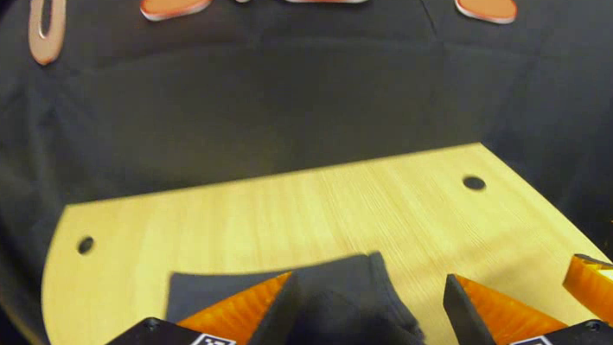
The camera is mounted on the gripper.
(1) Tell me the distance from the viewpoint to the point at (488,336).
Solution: Estimated at 6.8 centimetres.
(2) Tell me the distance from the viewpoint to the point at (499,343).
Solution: Estimated at 6.2 centimetres.
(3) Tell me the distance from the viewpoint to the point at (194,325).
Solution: Estimated at 9.2 centimetres.
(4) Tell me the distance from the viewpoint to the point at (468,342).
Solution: Estimated at 8.4 centimetres.
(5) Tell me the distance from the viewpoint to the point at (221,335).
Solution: Estimated at 8.6 centimetres.
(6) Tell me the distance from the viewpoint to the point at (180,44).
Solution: Estimated at 29.6 centimetres.
